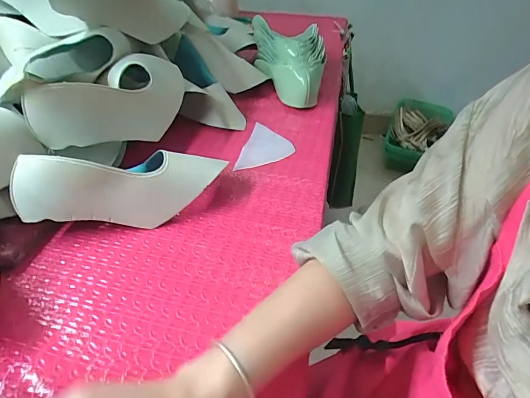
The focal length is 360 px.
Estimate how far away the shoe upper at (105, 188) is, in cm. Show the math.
Endpoints: (10, 174), (219, 174)
Actual size ≈ 26.0 cm
Apparent size = 219 - 10 = 209 px
Distance = focal length × actual size / apparent size = 360 × 26.0 / 209 = 44.8 cm
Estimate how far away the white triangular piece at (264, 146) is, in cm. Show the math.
Endpoints: (259, 123), (234, 170)
Actual size ≈ 8.8 cm
Apparent size = √((259 - 234)² + (170 - 123)²) = 53 px
Distance = focal length × actual size / apparent size = 360 × 8.8 / 53 = 59.8 cm
